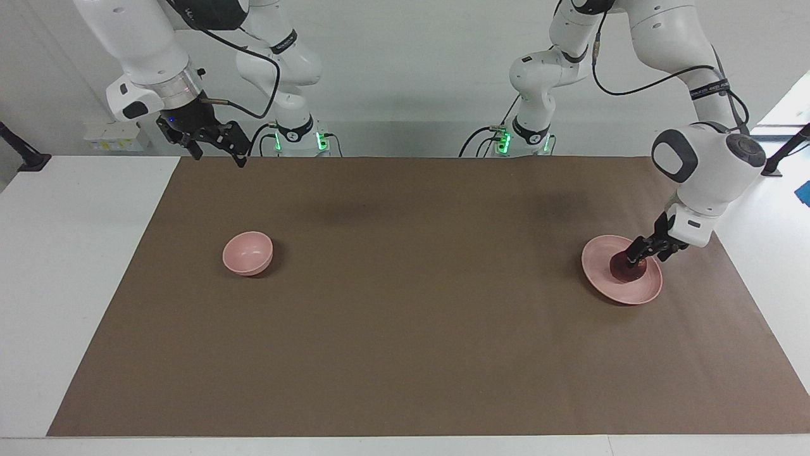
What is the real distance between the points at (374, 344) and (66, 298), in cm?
75.6
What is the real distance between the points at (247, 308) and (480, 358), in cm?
55.8
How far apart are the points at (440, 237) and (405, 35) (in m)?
0.954
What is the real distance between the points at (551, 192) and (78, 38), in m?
1.891
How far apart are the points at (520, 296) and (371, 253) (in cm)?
39.4
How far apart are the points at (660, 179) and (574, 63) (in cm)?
45.9
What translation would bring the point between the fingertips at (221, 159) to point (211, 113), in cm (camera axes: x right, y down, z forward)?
3.5, -5.8, -10.6
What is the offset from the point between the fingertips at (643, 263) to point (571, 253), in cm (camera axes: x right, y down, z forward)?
-12.6, -1.7, 10.9
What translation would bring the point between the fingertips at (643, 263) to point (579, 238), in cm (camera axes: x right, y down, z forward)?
-8.9, -5.5, 13.9
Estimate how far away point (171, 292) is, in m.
0.954
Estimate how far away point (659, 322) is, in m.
0.926
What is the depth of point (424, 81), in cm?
175.0
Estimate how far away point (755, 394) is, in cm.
83.7
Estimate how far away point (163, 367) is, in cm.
84.7
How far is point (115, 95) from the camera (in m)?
0.552
